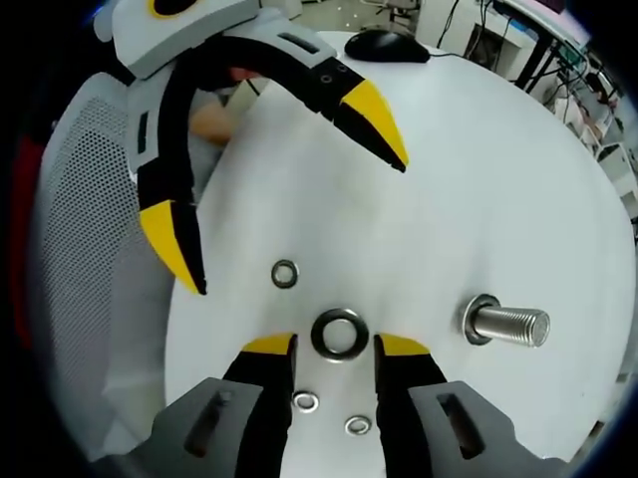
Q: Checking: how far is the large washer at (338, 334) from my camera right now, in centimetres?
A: ~12.4 cm
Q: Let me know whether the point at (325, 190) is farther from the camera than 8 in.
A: no
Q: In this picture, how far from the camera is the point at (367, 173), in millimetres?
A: ~145 mm
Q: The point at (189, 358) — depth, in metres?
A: ~0.128 m
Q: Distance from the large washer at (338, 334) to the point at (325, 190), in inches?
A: ~3.8 in
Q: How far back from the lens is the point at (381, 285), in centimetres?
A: ~12.8 cm
